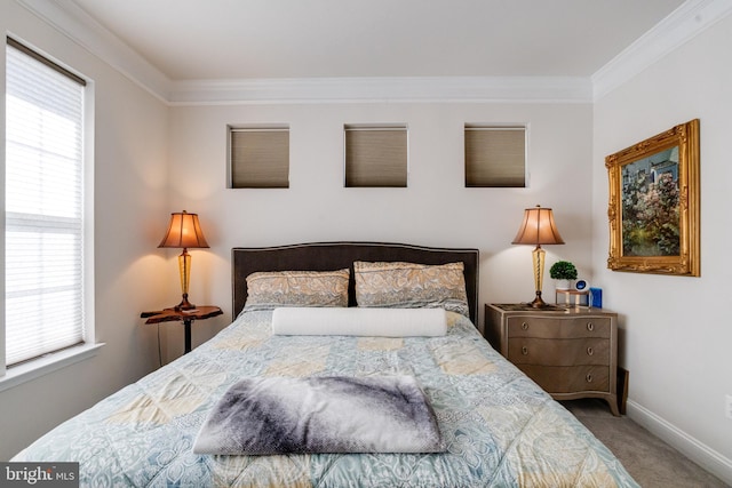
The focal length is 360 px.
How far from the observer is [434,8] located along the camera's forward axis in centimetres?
210

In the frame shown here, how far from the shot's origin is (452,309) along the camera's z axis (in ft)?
8.32

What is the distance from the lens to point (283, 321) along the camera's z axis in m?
2.18

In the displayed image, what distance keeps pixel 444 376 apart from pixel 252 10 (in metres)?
2.29

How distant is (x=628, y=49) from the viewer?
2.53 metres

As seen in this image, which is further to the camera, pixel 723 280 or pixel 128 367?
pixel 128 367

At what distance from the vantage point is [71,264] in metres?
2.21

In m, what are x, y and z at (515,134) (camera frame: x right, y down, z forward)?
(1.31, -0.96, 3.12)

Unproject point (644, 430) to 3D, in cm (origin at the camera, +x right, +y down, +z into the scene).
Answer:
(187, 125, 238)

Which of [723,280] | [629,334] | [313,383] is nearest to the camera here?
[313,383]

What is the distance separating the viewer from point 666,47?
2.27 meters

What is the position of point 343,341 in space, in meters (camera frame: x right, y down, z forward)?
(-0.13, 0.57, 2.09)

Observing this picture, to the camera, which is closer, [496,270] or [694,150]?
[694,150]

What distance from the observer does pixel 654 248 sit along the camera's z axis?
233 cm

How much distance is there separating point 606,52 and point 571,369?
2.32 m

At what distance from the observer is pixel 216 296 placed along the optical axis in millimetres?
3066

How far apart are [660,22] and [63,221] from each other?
3.89 meters

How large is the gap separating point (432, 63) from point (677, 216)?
1.93 m

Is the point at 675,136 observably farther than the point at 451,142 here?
No

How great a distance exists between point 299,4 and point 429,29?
830mm

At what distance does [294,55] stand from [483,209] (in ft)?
6.31

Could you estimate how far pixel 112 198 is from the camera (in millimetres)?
2459

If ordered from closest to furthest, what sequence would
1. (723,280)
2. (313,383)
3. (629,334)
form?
(313,383) → (723,280) → (629,334)
